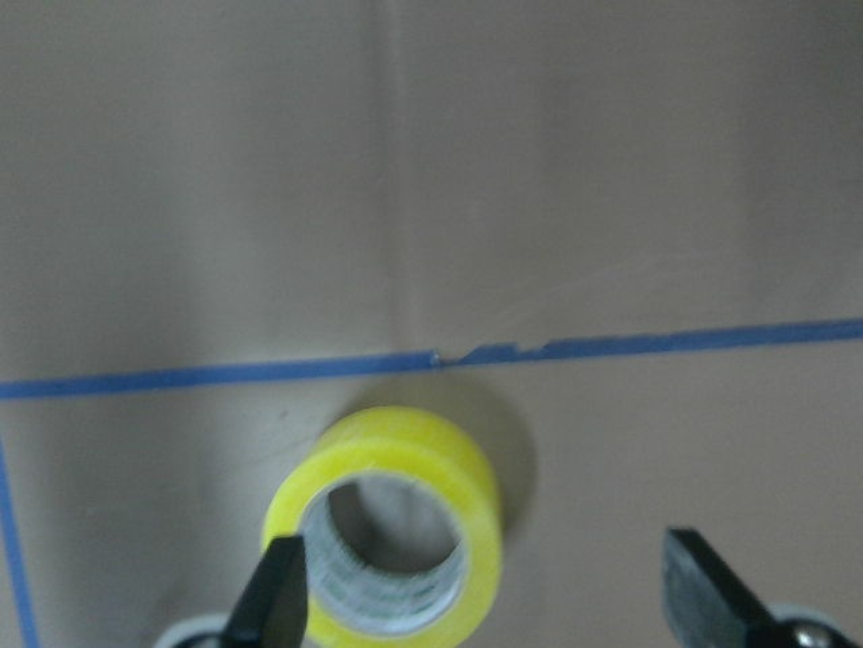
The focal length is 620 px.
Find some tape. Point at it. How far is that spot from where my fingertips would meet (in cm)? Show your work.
Where the fingertips would meet: at (481, 554), depth ≈ 16.0 cm
Tape: at (364, 606), depth ≈ 30.6 cm
Ahead = object depth - fingertip depth = 30.6 - 16.0 = 14.6 cm
Right of the fingertips ≈ -4.8 cm
Down from the fingertips ≈ 8.1 cm
Total distance = √(ahead² + right² + down²) = √(14.6² + (-4.8)² + 8.1²) = 17.4 cm
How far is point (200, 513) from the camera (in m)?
0.34
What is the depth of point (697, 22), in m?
0.28
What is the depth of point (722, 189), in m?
0.29
